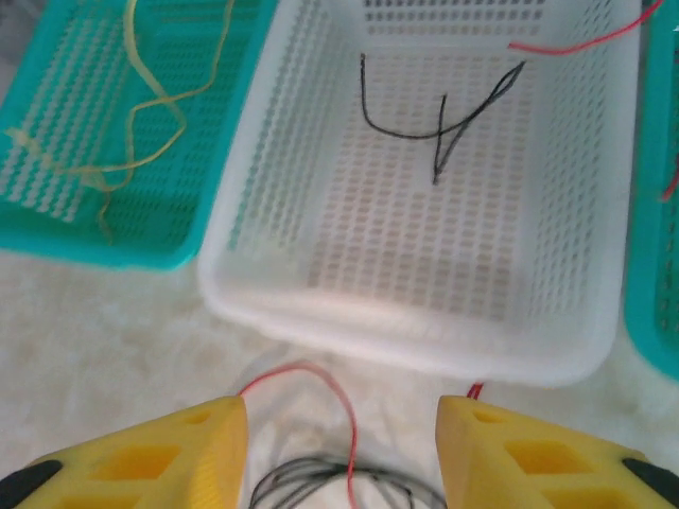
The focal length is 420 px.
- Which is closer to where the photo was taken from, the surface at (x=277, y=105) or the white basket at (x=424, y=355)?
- The white basket at (x=424, y=355).
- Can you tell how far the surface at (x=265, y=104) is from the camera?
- About 33.6 cm.
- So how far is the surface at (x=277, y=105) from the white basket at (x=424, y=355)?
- About 23.4 cm.
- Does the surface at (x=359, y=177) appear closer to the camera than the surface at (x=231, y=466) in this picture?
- No.
